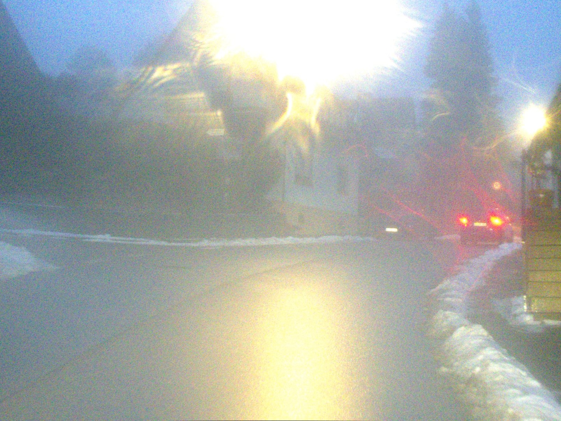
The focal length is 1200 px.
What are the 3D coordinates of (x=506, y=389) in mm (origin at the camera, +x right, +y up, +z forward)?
(1710, -1346, 9104)

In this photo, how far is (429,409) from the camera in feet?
29.0

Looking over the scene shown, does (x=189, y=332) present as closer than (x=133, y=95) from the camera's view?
Yes

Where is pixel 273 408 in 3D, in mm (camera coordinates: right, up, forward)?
(-49, -1450, 8858)

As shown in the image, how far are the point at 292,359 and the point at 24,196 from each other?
2692 centimetres

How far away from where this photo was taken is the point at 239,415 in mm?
8480

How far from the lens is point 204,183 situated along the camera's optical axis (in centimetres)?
3924

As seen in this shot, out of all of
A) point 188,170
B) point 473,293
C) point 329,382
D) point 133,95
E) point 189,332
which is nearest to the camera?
point 329,382

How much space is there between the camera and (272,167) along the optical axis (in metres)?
45.2

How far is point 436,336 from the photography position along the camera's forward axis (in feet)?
45.0

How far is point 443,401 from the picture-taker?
30.9 feet

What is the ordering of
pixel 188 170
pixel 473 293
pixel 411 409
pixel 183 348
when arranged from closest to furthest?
pixel 411 409 → pixel 183 348 → pixel 473 293 → pixel 188 170

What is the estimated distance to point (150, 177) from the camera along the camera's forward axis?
37707mm

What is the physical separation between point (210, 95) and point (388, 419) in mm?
44182

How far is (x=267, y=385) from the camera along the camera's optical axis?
998 centimetres

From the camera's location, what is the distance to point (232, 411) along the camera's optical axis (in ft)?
27.9

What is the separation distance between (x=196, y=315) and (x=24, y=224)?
21.1m

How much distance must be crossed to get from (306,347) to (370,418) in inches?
157

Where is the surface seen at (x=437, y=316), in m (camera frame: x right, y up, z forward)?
(2.17, -1.46, 16.60)

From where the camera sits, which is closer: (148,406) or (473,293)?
(148,406)

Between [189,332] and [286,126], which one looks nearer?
[189,332]

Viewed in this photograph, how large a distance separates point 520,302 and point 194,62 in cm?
3613

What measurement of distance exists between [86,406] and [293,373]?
2375 millimetres
